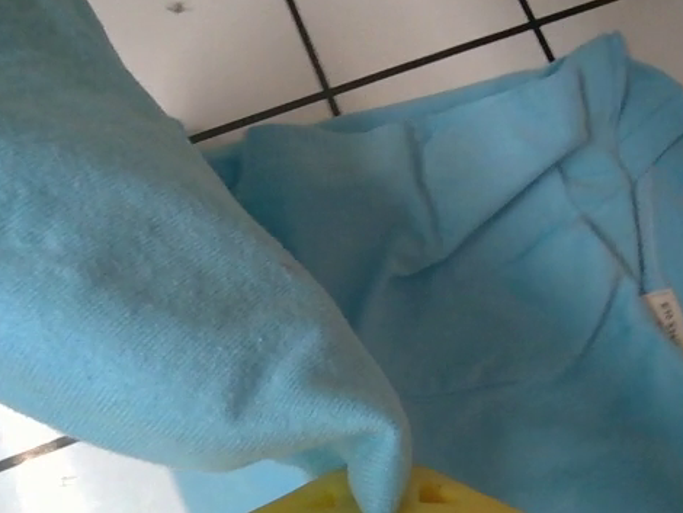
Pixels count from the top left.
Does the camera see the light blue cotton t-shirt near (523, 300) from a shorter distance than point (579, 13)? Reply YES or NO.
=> YES
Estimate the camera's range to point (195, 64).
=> 25.6 cm
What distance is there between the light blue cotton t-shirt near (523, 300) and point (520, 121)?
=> 7.1 cm
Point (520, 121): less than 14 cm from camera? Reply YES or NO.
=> NO
